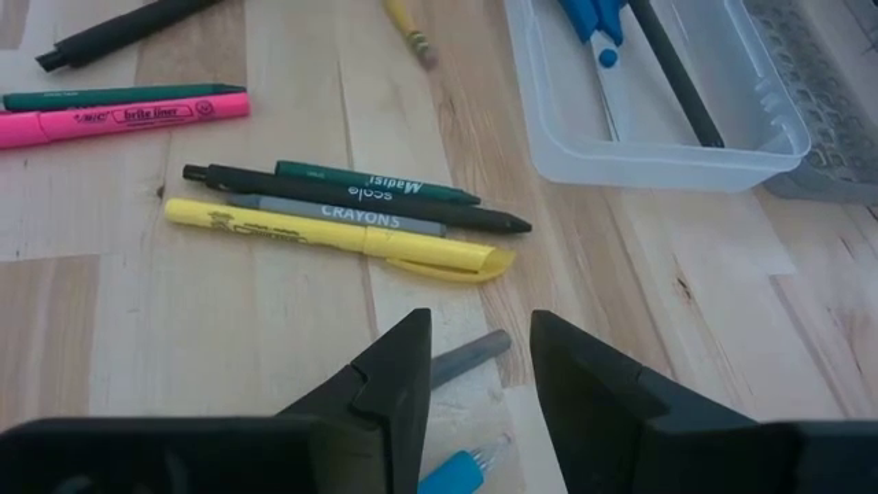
By how much, and which way, is the grey marker seen at (467, 360) off to the side of the gripper?
1 millimetre left
Left or right: which way must the jaws travel to line up with the black pen seen at (672, 83)?
a) left
b) right
b
What two moves in the plane perpendicular to the gripper's axis would put the TCP in line with the blue pen seen at (460, 472)?
a) 4 millimetres left, 65 millimetres up
b) 4 millimetres left, 65 millimetres down
b
What advance is still needed to bring the fingertips level with the grey marker seen at (467, 360)?
a) 49 millimetres
b) 30 millimetres
a
Suppose you drive the end effector forward by 100 millimetres. Would you still come up short of the black pen seen at (672, 83)?
a) No
b) Yes
b
